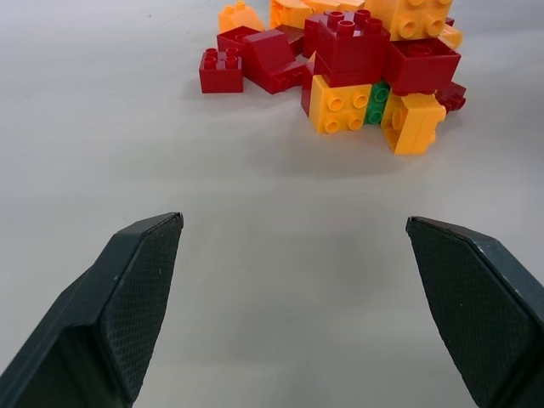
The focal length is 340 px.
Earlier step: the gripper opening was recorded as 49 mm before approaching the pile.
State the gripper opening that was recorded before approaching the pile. 49 mm
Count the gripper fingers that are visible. There are two gripper fingers visible.
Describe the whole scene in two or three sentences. A pile of toy building bricks, mostly dark red and yellow-orange with a bit of green, sits on a smooth pale grey surface near the top of the view. Two dark gripper fingers reach in from the lower left and lower right. The surface between the fingers is empty.
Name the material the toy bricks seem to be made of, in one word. Plastic
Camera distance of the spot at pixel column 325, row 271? ~138 millimeters.
